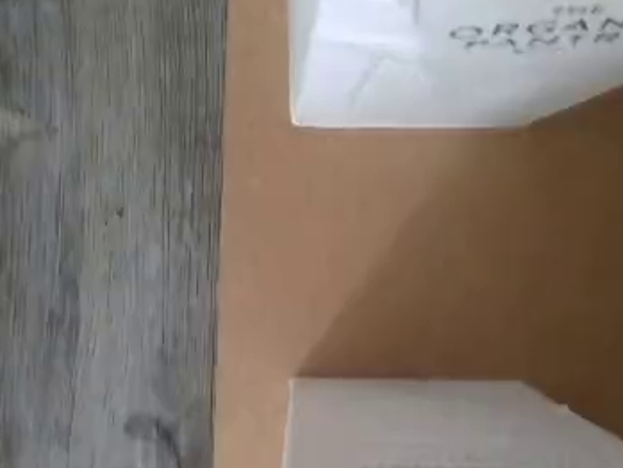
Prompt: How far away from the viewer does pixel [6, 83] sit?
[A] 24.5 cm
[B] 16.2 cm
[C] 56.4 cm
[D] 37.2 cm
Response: [D]

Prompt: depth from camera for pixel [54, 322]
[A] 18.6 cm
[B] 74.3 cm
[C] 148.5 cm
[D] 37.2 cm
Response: [D]

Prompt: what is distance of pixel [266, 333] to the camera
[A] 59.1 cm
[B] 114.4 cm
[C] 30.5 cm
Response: [C]

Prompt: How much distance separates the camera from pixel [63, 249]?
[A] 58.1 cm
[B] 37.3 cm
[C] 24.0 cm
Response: [B]

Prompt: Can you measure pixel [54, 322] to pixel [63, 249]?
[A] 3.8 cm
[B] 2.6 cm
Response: [B]

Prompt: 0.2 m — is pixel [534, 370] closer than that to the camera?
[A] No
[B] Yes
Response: [A]

